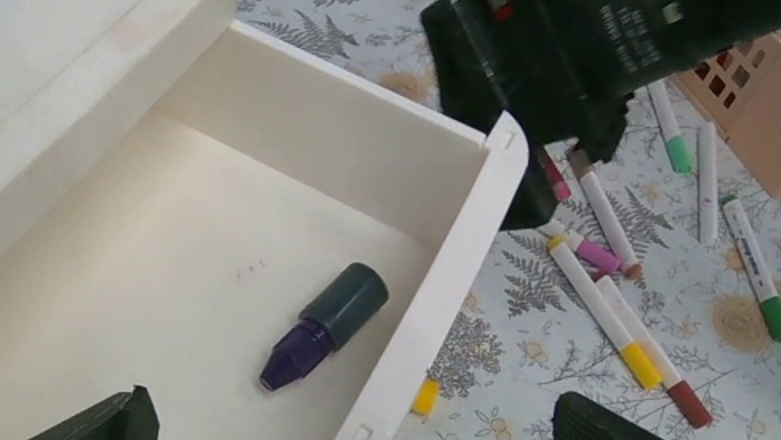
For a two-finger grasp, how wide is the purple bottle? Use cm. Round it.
2 centimeters
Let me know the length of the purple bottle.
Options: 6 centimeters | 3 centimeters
6 centimeters
